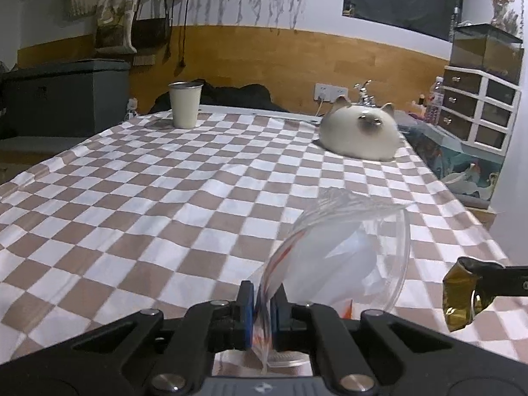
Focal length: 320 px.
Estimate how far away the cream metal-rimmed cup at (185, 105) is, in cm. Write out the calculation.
True size: about 6.8 cm
Edge pixels: (170, 105), (199, 105)
Size in the image = 199 - 170 = 29 px
Distance = focal length * true size / size in the image = 320 * 6.8 / 29 = 75.0 cm
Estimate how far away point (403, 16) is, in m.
1.336
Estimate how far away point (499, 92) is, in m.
0.908
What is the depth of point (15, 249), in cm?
26.3
